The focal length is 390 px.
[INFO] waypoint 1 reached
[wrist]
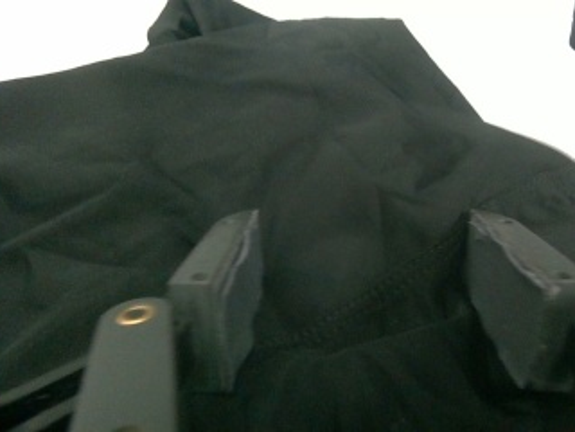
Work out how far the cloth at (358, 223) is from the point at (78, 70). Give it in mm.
Approx. 111 millimetres

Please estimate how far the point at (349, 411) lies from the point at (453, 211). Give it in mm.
Approx. 64 millimetres

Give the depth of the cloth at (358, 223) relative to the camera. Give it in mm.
Approx. 113 millimetres

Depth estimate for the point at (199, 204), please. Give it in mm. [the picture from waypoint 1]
Approx. 117 millimetres

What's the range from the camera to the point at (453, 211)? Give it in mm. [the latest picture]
Approx. 114 millimetres

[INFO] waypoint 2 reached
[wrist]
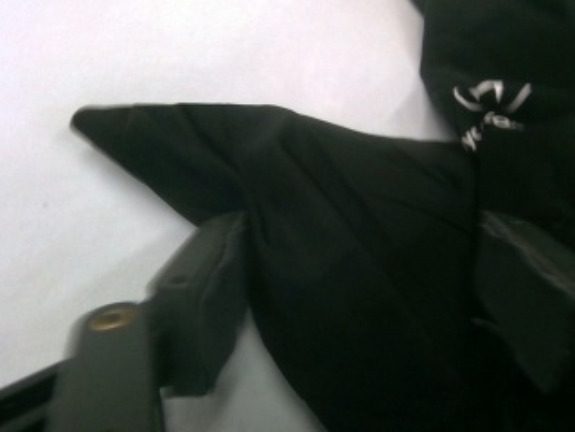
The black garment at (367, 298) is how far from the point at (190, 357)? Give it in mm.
Approx. 43 millimetres

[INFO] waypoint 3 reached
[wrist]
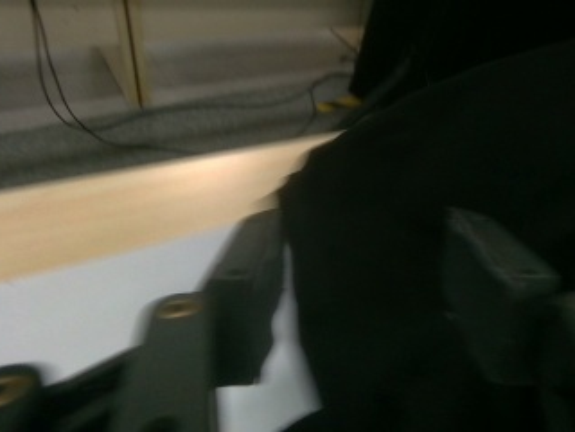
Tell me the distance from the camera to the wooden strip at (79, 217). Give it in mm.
Approx. 314 millimetres

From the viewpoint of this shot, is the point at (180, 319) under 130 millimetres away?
Yep

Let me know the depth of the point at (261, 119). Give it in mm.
Approx. 1476 millimetres

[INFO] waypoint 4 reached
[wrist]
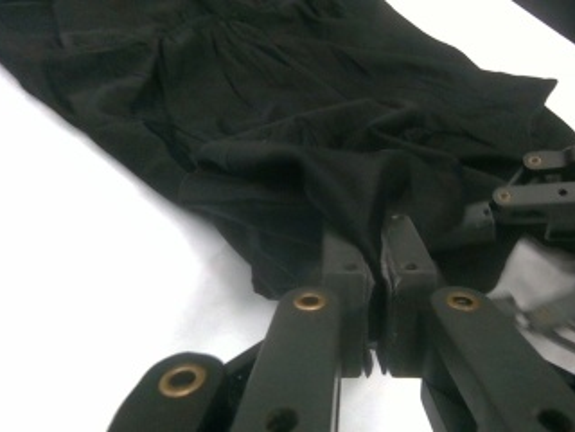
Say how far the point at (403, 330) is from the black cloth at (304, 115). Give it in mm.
Approx. 164 millimetres

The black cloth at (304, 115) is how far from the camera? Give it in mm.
Approx. 220 millimetres

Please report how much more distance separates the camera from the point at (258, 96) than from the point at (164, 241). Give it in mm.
Approx. 58 millimetres

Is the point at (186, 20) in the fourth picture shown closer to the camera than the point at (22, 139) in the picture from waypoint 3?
Yep

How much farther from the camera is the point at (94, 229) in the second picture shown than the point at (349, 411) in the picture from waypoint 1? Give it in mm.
24 millimetres

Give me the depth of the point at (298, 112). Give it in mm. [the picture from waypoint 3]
Approx. 1542 millimetres

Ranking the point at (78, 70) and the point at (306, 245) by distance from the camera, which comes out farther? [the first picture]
The point at (78, 70)

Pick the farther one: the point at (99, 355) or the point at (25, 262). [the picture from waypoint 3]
The point at (25, 262)

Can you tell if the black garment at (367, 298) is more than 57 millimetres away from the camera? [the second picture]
Yep

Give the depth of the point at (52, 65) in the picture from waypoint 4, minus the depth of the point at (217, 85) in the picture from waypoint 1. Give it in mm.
61 millimetres

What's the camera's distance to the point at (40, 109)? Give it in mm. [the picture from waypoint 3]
Approx. 1334 millimetres

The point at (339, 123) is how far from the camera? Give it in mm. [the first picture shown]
Approx. 144 millimetres

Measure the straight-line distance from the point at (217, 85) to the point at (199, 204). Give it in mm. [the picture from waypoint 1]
Approx. 55 millimetres

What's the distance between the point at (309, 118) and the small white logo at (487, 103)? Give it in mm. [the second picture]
Approx. 76 millimetres

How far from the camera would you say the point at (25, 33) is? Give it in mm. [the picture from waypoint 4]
Approx. 225 millimetres

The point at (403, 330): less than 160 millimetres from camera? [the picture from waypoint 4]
Yep

